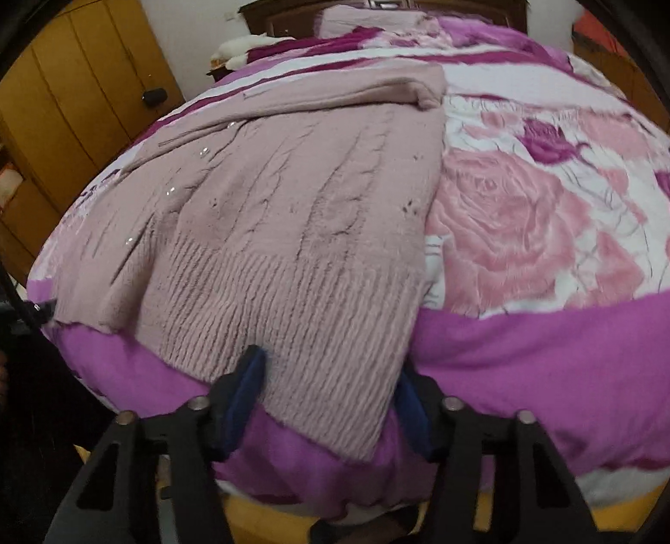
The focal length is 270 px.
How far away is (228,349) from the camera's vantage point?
0.349 ft

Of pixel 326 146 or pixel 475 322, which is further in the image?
pixel 326 146

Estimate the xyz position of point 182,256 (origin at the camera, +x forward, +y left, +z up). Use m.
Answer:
(0.135, 0.088, 0.010)

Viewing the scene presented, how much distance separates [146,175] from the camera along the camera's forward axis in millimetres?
250

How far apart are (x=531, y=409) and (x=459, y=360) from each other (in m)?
0.04

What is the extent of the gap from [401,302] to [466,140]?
14.2 cm

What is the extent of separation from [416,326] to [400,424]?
39 millimetres

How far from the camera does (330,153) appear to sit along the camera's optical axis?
0.542 feet

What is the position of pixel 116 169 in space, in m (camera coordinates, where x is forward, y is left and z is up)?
(0.400, 0.474, 0.235)

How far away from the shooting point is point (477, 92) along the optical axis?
0.22 metres

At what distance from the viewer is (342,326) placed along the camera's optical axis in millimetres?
99

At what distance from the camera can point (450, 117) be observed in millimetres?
186

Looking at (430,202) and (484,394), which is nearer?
(484,394)

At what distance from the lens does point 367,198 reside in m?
0.13

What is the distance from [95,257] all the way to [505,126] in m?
0.39

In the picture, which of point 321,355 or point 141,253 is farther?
point 141,253

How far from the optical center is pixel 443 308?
0.10 meters
